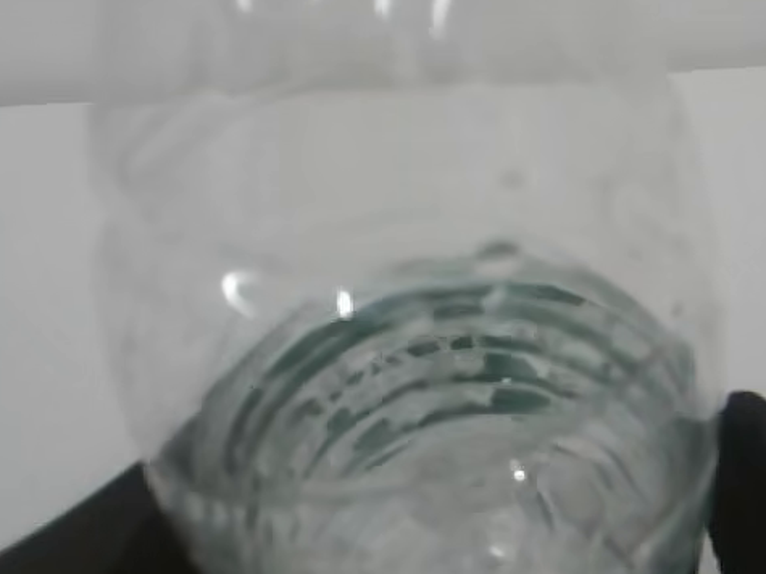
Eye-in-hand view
Along the direction of approach, how far does the bottle lie ahead of the tips in centimetres? Format: JSON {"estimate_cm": 19.5}
Is the bottle on the left or right of the gripper as seen in the photo? Format: JSON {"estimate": "left"}
